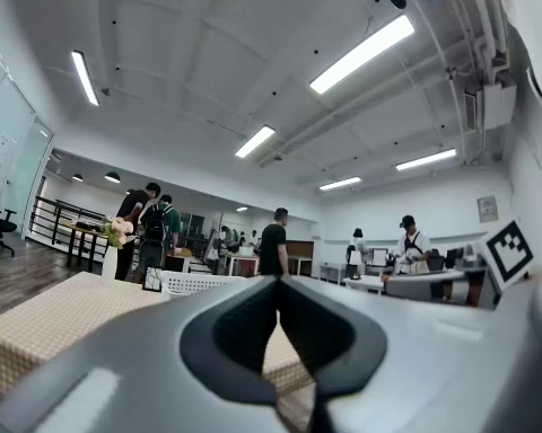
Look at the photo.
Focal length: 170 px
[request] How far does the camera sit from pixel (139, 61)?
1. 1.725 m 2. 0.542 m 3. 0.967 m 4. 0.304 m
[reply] 1
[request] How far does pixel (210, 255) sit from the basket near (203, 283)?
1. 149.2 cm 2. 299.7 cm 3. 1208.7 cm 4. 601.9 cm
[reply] 2
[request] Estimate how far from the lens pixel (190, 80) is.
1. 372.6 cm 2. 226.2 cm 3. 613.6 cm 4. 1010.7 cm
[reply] 2
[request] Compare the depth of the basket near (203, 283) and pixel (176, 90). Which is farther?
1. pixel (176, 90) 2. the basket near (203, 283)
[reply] 1
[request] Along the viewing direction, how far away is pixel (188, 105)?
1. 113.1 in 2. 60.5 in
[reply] 1
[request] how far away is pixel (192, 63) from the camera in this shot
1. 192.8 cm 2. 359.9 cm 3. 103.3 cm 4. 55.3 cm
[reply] 1
